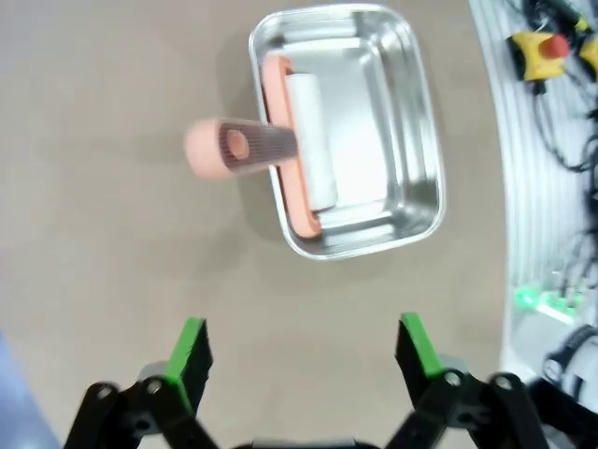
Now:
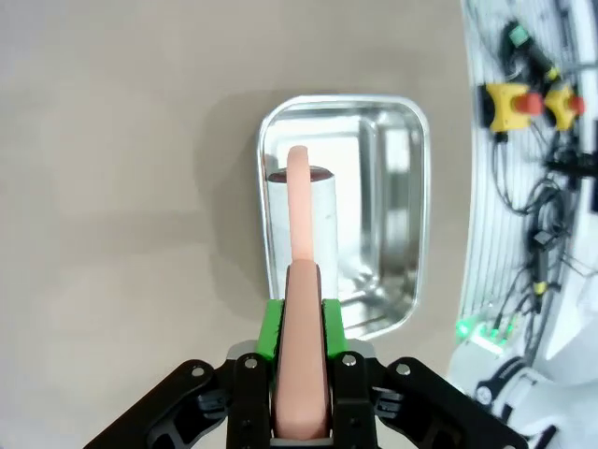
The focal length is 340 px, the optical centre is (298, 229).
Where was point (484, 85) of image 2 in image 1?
[511, 36]
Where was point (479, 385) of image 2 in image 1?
[547, 358]
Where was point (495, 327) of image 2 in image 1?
[562, 296]
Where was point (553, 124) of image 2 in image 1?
[594, 78]
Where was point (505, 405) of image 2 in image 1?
[575, 377]
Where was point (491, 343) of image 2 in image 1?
[558, 312]
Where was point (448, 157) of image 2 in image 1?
[463, 81]
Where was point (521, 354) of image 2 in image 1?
[591, 322]
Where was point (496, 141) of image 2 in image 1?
[535, 94]
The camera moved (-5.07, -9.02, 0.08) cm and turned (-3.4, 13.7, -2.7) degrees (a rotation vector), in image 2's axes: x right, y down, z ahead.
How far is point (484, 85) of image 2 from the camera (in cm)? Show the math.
Same point in image 1: (511, 36)
Lens distortion: too large to triangulate
Estimated depth: about 47.8 cm
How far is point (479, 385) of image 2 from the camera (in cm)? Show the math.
Same point in image 1: (547, 358)
Lens distortion: too large to triangulate
Estimated depth: about 54.6 cm
